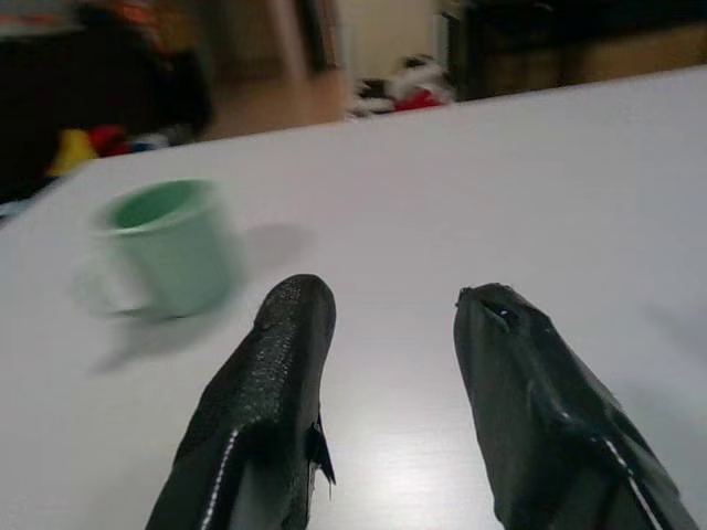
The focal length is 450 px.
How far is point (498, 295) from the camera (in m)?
0.084
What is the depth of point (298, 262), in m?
0.375
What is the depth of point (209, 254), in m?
0.327
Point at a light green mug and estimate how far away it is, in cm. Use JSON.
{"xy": [162, 229], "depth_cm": 30.1}
